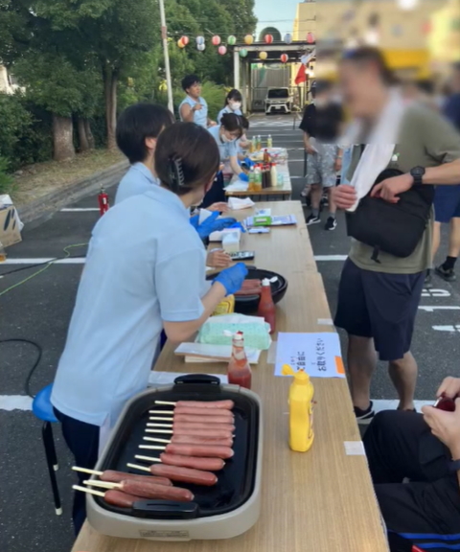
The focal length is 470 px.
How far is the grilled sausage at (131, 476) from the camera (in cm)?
118.5
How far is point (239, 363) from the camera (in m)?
1.685
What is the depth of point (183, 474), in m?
1.229
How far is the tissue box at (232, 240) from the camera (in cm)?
324.0
